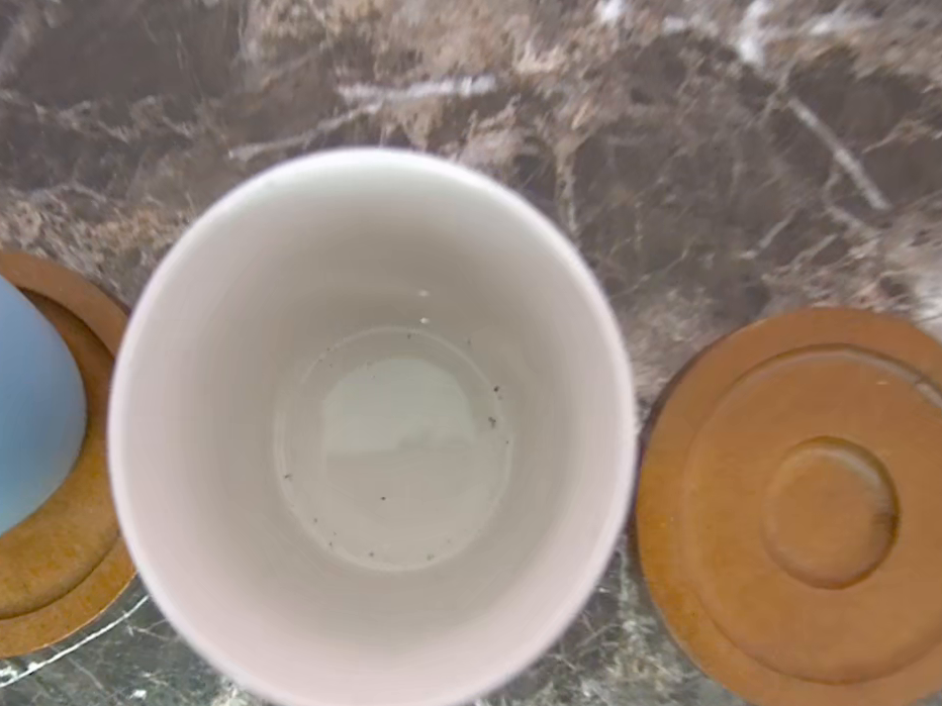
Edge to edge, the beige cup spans 0.086 m.
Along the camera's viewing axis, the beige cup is 0.198 m out.
